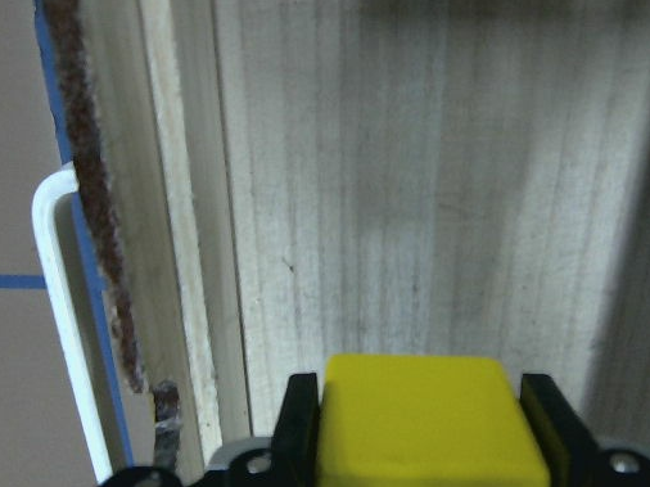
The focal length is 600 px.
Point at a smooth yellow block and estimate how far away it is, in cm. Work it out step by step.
Location: (425, 437)
Endpoints: (320, 438), (532, 438)
Size in the image = 532 - 320 = 212 px
Physical size ≈ 4.4 cm
Distance = focal length · physical size / size in the image = 600 · 4.4 / 212 = 12.5 cm
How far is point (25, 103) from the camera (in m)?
0.33
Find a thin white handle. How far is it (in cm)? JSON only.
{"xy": [54, 190], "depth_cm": 18.5}
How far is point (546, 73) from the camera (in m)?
0.20
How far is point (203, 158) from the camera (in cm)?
19.0
